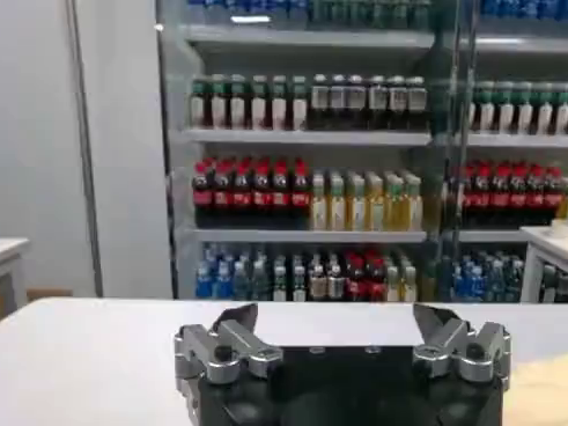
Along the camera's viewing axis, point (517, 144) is 135 cm out.
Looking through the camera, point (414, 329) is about 58 cm away.
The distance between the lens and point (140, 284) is 214 cm.
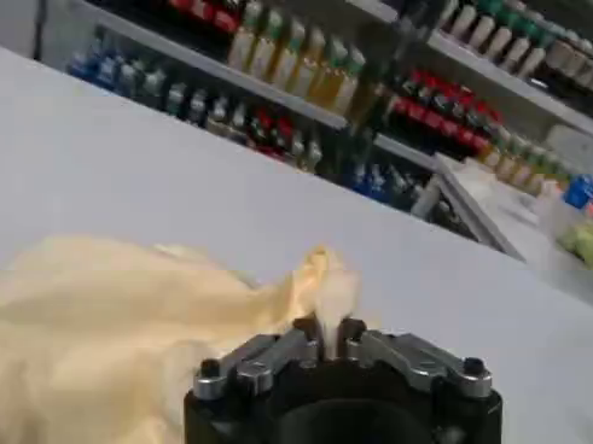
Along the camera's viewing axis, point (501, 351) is 45 cm out.
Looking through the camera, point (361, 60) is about 129 cm away.
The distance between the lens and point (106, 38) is 139 cm.
